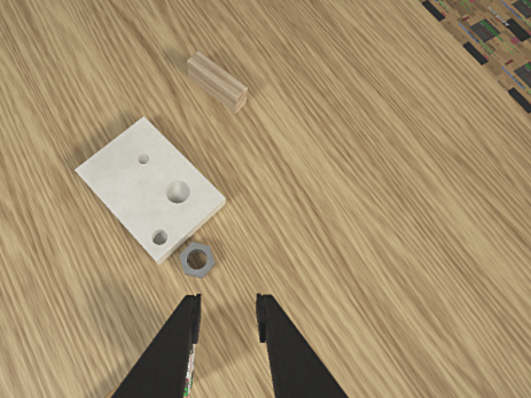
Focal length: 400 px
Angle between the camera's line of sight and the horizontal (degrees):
72°
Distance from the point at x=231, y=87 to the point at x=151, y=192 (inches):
5.9 inches
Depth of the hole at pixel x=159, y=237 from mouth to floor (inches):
0.5 inches
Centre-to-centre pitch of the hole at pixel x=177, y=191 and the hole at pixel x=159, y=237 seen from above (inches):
2.0 inches
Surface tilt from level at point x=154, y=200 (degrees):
0°
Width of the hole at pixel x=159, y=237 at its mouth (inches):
0.6 inches
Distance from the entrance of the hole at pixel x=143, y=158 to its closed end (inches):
0.2 inches
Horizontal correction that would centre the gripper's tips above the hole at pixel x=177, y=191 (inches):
5.2 inches
